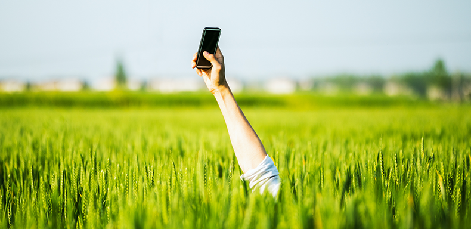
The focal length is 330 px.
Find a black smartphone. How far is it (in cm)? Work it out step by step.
Pixel: (207, 46)
Edges: (200, 68), (213, 28)
Size in the image = sqrt((213 - 200)^2 + (68 - 28)^2) = 42 px
True size ≈ 12.4 cm
Depth = focal length * true size / size in the image = 330 * 12.4 / 42 = 97.4 cm
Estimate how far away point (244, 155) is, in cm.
91.3
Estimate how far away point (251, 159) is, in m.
0.906
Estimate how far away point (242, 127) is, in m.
0.919
